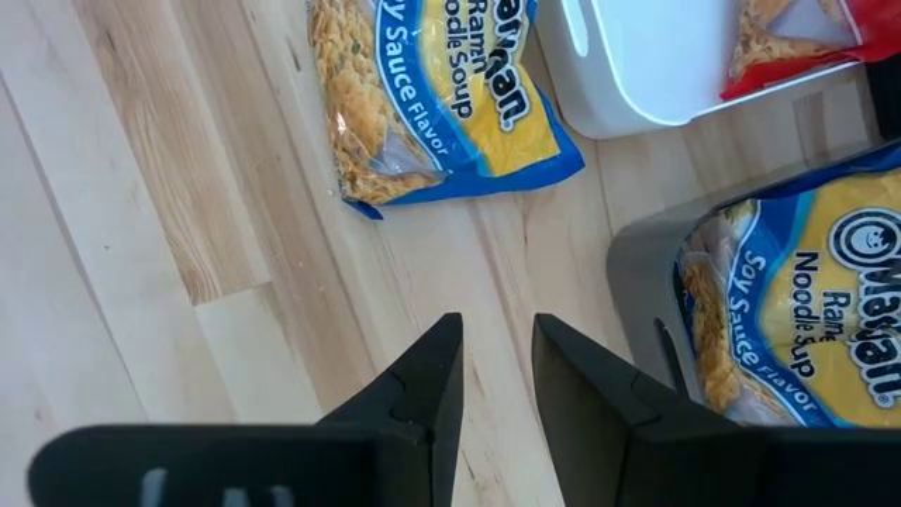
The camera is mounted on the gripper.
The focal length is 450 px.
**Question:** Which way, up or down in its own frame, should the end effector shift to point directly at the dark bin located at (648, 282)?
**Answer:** down

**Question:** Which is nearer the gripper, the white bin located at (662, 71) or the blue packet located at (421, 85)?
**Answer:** blue packet

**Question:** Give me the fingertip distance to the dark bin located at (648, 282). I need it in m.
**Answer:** 0.122

